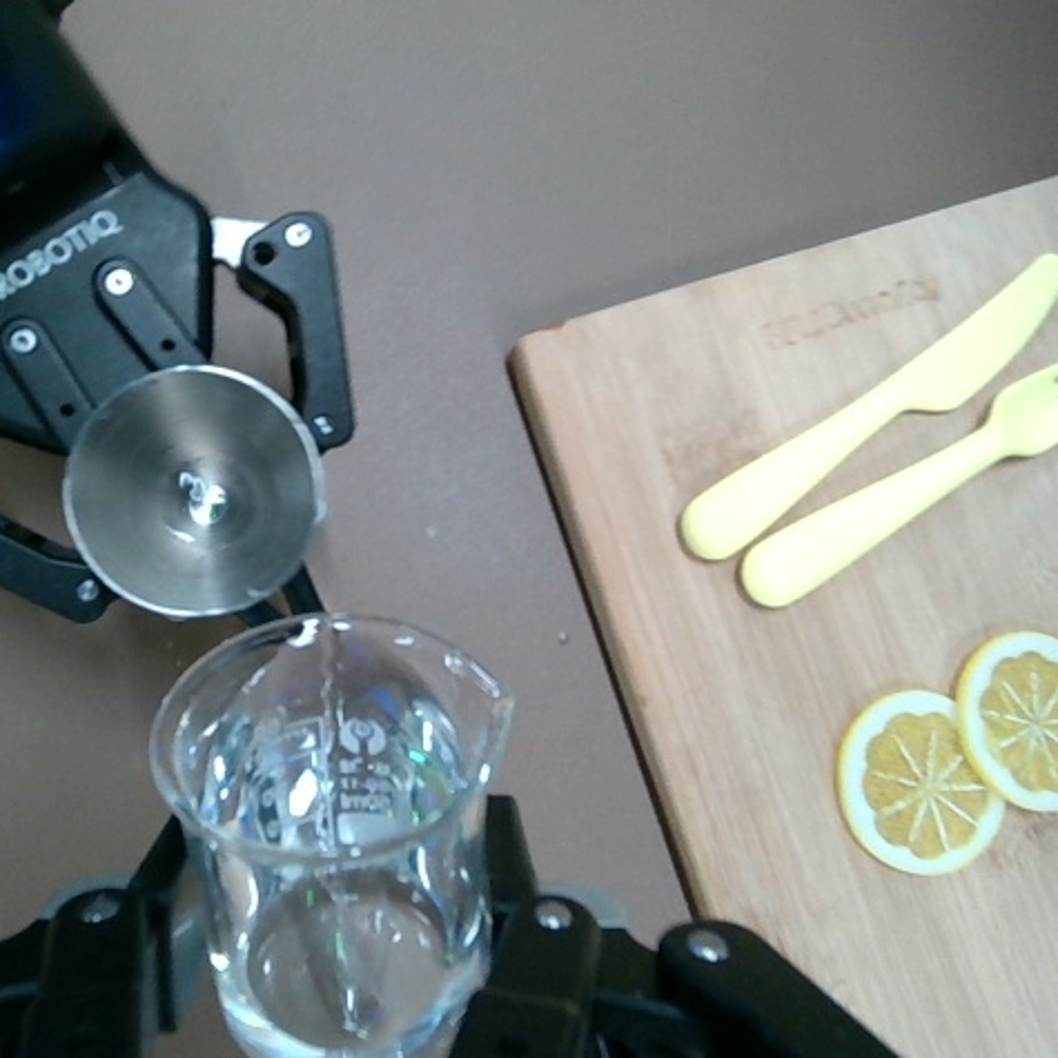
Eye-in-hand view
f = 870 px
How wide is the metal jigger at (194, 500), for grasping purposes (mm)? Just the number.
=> 44
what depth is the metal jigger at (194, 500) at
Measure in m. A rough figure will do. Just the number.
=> 0.16
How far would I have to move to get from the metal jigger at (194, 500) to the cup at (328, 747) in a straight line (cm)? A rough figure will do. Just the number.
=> 5
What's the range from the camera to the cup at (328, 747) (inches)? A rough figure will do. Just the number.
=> 5
